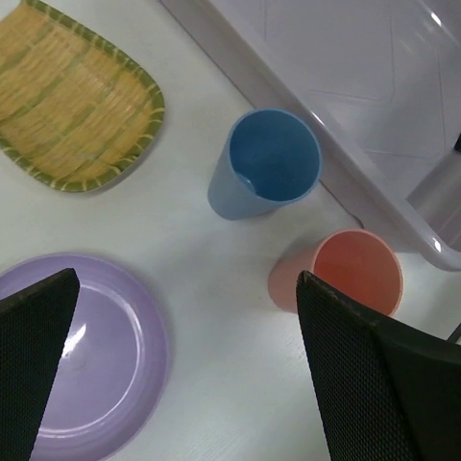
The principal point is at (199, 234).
Prompt: Using the camera's axis convention (x right, y down, z forward), give the vector in millimetres that goes from the gripper's fingertips to the blue cup.
Response: (80, -88, 253)

